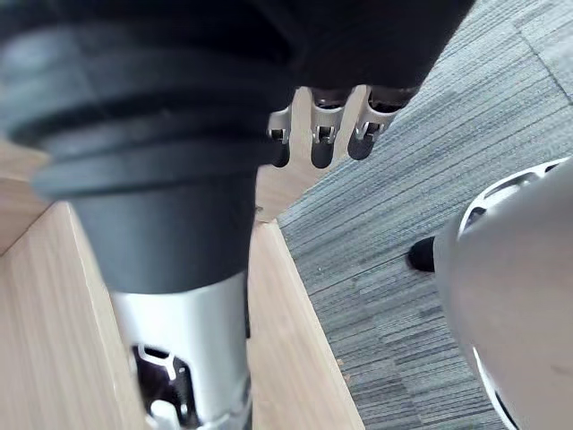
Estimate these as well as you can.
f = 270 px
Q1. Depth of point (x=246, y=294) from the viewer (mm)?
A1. 64 millimetres

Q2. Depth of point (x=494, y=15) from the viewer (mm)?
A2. 508 millimetres

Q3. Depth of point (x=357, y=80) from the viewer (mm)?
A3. 70 millimetres

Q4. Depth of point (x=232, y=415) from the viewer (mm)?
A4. 68 millimetres

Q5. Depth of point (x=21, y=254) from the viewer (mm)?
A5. 322 millimetres

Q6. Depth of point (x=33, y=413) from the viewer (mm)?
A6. 294 millimetres

